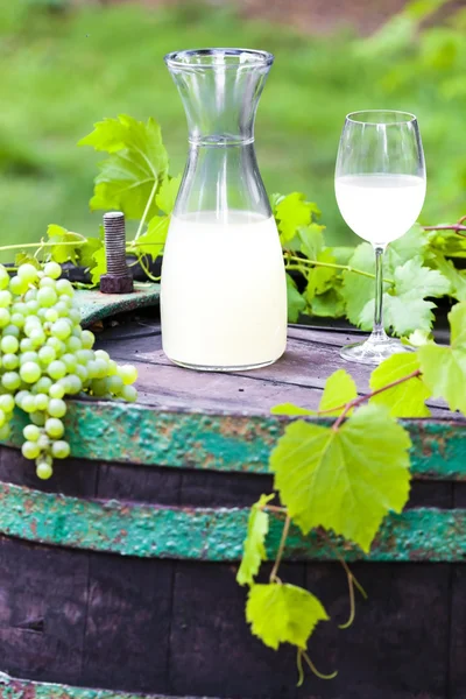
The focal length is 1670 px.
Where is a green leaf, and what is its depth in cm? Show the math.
Pixel: (344, 473)
Endpoints: (277, 489), (408, 457)
Apparent size = √((408 − 277)² + (489 − 457)²) = 135 px
Actual size ≈ 8.9 cm
Depth = focal length × actual size ÷ apparent size = 1670 × 8.9 ÷ 135 = 110.1 cm
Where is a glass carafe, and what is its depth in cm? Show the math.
Pixel: (221, 224)
Endpoints: (219, 49), (224, 368)
Apparent size = √((224 − 219)² + (368 − 49)²) = 319 px
Actual size ≈ 25.4 cm
Depth = focal length × actual size ÷ apparent size = 1670 × 25.4 ÷ 319 = 133.0 cm
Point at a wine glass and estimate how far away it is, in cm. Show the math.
Pixel: (380, 200)
Endpoints: (375, 364), (382, 110)
Apparent size = √((382 − 375)² + (364 − 110)²) = 254 px
Actual size ≈ 21.5 cm
Depth = focal length × actual size ÷ apparent size = 1670 × 21.5 ÷ 254 = 141.4 cm
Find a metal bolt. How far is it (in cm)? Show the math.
Pixel: (115, 255)
Endpoints: (113, 211), (117, 292)
Apparent size = √((117 − 113)² + (292 − 211)²) = 81 px
Actual size ≈ 7.2 cm
Depth = focal length × actual size ÷ apparent size = 1670 × 7.2 ÷ 81 = 148.4 cm
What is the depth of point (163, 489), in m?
1.157
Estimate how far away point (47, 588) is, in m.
1.204
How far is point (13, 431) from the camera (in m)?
1.185
